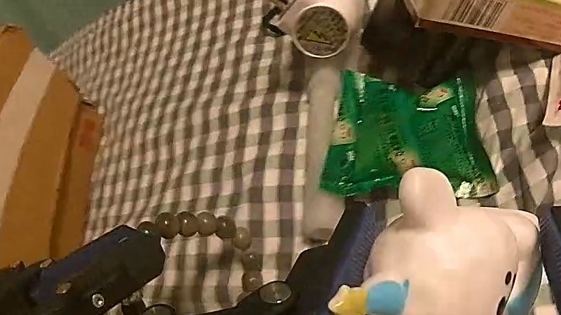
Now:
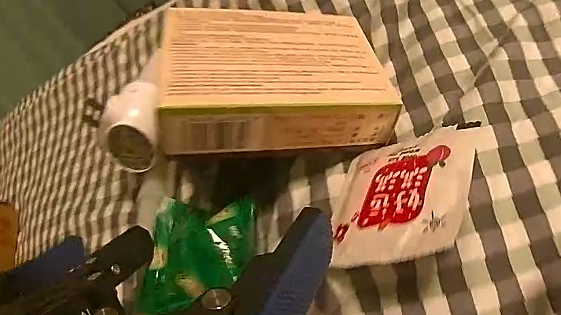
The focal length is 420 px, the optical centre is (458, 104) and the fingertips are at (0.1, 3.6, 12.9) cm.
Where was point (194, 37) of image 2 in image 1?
out of view
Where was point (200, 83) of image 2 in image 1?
out of view
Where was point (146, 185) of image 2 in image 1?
[318, 74]
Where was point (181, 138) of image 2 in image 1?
[447, 5]
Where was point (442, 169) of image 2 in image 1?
out of view
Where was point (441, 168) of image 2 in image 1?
out of view
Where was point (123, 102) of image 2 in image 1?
out of view
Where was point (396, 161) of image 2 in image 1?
out of view
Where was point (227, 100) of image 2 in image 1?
out of view
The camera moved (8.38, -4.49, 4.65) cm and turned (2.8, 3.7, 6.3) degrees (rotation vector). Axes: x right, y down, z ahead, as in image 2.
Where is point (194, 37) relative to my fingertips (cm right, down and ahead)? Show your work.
In image 1: out of view, so can't triangulate
Depth ≈ 15.2 cm
Right of the camera ≈ -11.3 cm
Down from the camera ≈ -2.9 cm
From the fingertips = (right, down, depth) − fingertips = (-11.3, -2.9, 15.2) − (0.1, 3.6, 12.9) = (-11.4, -6.5, 2.3) cm
Would closing now pinch that exact spot? no
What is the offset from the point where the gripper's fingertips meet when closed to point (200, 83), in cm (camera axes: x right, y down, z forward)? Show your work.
In image 1: out of view, so can't triangulate
Depth ≈ 13.5 cm
Right of the camera ≈ -9.6 cm
Down from the camera ≈ -0.8 cm
From the fingertips = (right, down, depth) − fingertips = (-9.6, -0.8, 13.5) − (0.1, 3.6, 12.9) = (-9.7, -4.4, 0.6) cm
Would closing now pinch that exact spot? no
